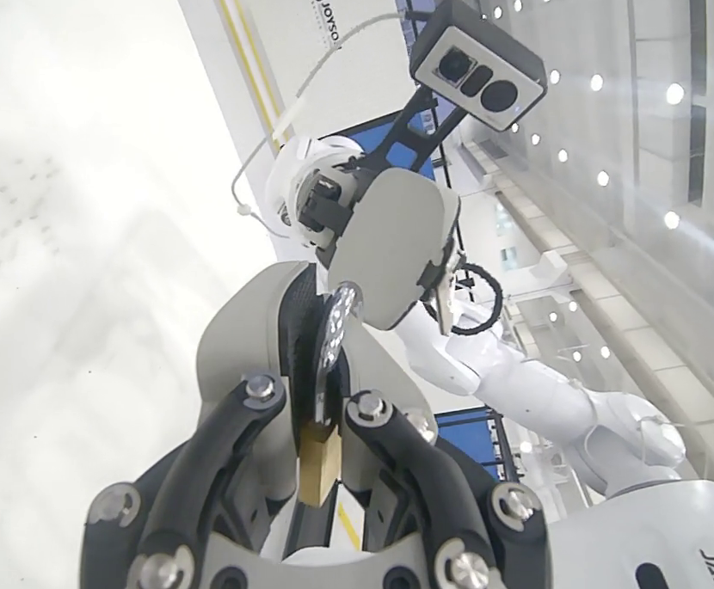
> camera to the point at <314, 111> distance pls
3.09 m
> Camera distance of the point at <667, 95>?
5.41 m
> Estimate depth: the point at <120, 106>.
0.41 m
